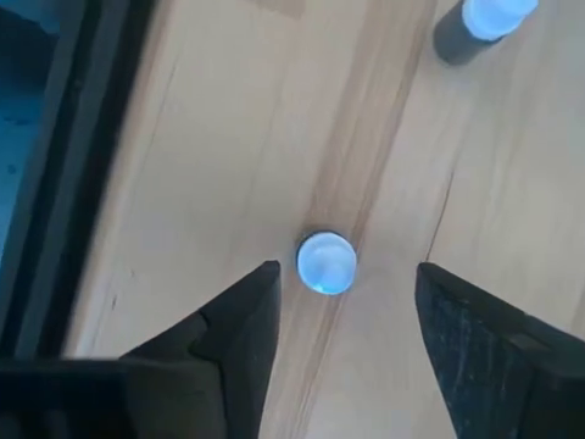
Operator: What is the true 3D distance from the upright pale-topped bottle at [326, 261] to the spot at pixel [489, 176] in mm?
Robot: 83 mm
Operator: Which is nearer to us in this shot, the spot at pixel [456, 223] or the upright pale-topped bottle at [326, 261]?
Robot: the upright pale-topped bottle at [326, 261]
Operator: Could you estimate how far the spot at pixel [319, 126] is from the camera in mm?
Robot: 141 mm
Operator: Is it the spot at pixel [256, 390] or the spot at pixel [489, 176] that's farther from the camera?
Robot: the spot at pixel [489, 176]
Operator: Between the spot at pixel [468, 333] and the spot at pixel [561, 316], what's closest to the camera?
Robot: the spot at pixel [468, 333]
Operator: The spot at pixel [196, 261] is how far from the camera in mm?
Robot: 143 mm
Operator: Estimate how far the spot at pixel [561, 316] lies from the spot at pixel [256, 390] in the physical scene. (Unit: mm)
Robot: 135 mm
